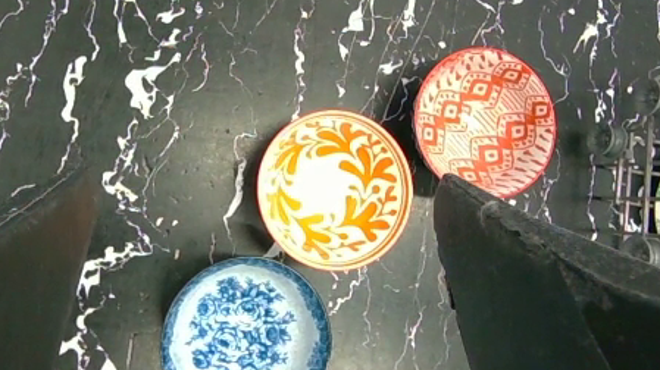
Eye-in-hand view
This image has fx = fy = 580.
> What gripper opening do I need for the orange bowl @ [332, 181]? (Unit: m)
Close to 0.113m.
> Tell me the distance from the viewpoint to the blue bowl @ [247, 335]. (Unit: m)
Somewhere near 0.435m.
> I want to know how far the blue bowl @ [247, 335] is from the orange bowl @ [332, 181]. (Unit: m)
approx 0.134m
